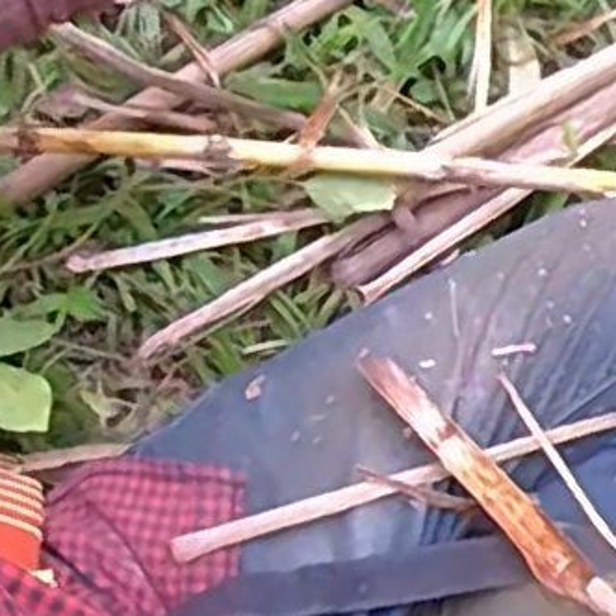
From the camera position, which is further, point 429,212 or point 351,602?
point 429,212

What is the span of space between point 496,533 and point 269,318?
7.00 inches

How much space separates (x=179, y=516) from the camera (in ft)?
1.80

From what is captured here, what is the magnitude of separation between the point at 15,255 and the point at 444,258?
0.23 metres

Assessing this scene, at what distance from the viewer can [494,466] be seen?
538mm

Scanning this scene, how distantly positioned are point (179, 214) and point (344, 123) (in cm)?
10.7

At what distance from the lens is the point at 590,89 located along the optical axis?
0.60 meters

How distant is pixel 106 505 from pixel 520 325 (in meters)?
0.22

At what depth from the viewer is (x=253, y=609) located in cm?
51.6

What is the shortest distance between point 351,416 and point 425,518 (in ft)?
0.20

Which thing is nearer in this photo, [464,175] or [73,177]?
[464,175]

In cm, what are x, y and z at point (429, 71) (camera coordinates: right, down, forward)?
(7.0, -13.7, 64.0)

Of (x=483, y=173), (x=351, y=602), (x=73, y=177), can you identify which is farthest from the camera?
(x=73, y=177)

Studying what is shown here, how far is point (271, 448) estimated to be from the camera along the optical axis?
1.821 ft

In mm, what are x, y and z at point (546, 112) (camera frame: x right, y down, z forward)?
(129, -106, 597)

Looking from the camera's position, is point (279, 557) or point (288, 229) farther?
point (288, 229)

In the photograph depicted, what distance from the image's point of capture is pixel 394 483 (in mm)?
537

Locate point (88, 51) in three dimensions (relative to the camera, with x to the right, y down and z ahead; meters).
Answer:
(-0.123, -0.144, 0.633)

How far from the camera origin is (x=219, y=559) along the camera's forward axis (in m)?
0.53

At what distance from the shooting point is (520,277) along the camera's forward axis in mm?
550

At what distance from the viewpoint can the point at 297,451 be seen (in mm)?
552

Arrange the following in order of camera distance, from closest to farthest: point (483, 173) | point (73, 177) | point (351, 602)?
point (351, 602), point (483, 173), point (73, 177)

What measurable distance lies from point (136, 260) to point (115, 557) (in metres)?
0.17
